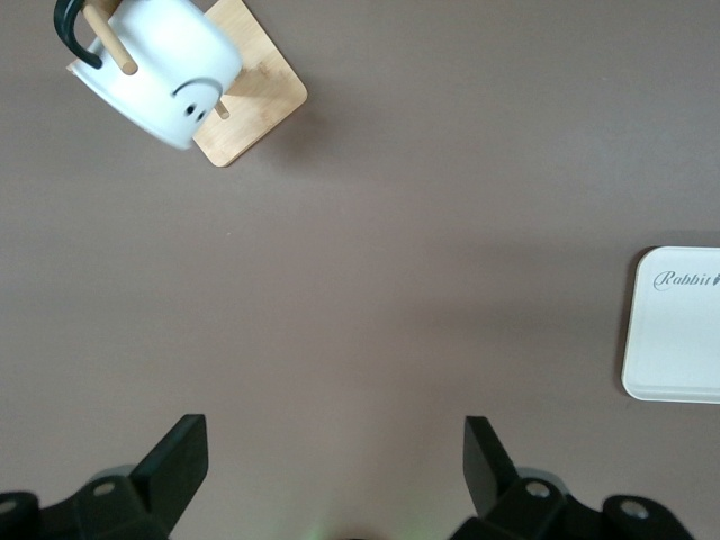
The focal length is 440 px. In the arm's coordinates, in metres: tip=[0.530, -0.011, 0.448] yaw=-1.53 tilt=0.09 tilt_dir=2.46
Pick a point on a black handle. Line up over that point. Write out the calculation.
Black handle: pixel (63, 27)
Going straight down, the gripper lands at: (375, 269)
Offset right in the image ≈ -0.184 m
Offset up in the image ≈ 0.202 m
Image right, in the arm's axes = (cos(yaw), sin(yaw)) = (cos(-1.53), sin(-1.53)) = (0.041, -0.999)
Image up, in the arm's axes = (-sin(yaw), cos(yaw)) = (0.999, 0.041)
Move = offset right × image right + offset up × image up = -0.184 × (0.041, -0.999) + 0.202 × (0.999, 0.041) = (0.194, 0.192) m
New position = tip + move = (0.530, -0.011) + (0.194, 0.192) = (0.724, 0.181) m
Distance to move = √(0.194² + 0.192²) = 0.273 m
Lined up to begin with (within 0.02 m)? 0.273 ≥ 0.02, so no
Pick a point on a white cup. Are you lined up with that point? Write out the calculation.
White cup: pixel (188, 61)
Going straight down, the gripper lands at: (375, 269)
Offset right in the image ≈ -0.121 m
Offset up in the image ≈ 0.191 m
Image right, in the arm's axes = (cos(yaw), sin(yaw)) = (cos(-1.53), sin(-1.53)) = (0.041, -0.999)
Image up, in the arm's axes = (-sin(yaw), cos(yaw)) = (0.999, 0.041)
Move = offset right × image right + offset up × image up = -0.121 × (0.041, -0.999) + 0.191 × (0.999, 0.041) = (0.186, 0.129) m
New position = tip + move = (0.530, -0.011) + (0.186, 0.129) = (0.716, 0.118) m
Distance to move = √(0.186² + 0.129²) = 0.226 m
Lined up (within 0.02 m)? 0.226 ≥ 0.02, so no
